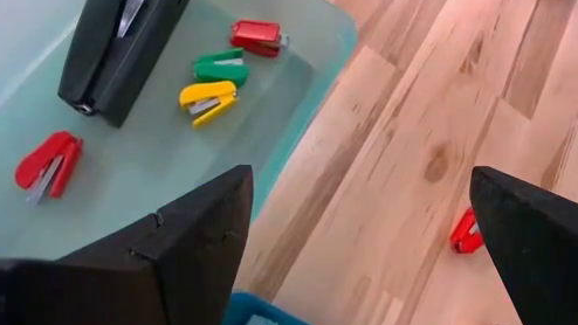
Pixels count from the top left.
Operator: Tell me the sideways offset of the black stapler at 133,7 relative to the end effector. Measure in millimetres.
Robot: Left 146 mm
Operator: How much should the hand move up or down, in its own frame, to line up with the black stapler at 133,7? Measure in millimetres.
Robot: Up 42 mm
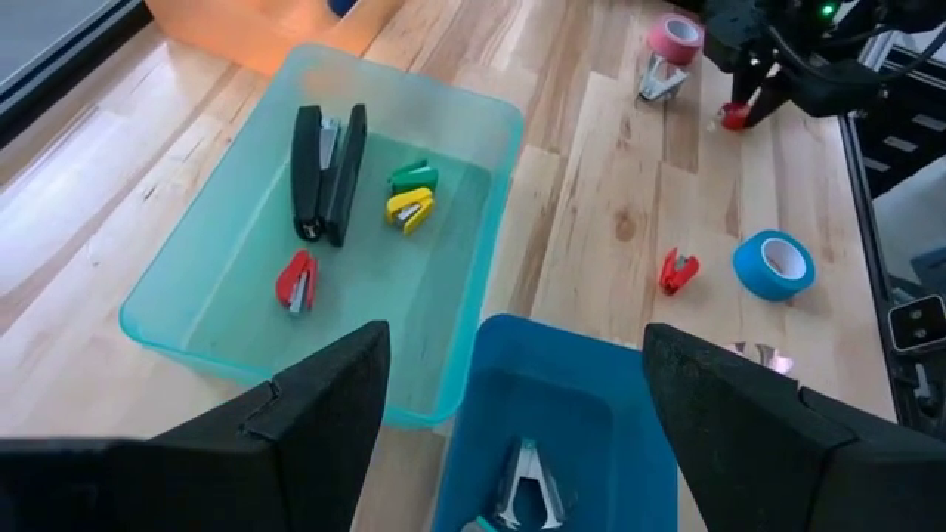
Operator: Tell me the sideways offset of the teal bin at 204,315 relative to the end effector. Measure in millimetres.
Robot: Left 194 mm
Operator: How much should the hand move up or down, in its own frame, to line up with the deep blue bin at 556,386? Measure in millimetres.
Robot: Down 142 mm
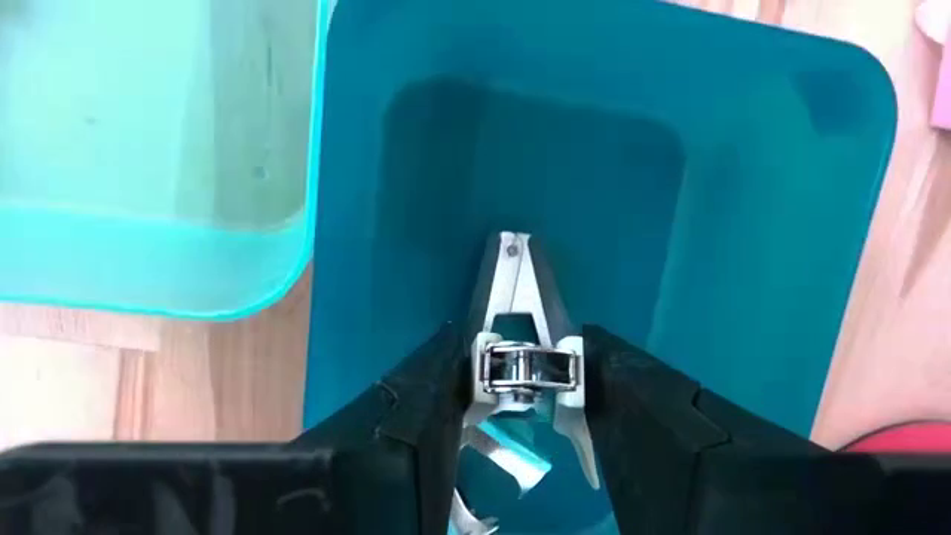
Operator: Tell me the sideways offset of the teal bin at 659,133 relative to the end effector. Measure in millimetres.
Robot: Right 54 mm
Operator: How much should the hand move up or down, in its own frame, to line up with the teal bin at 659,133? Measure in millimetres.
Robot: Up 44 mm
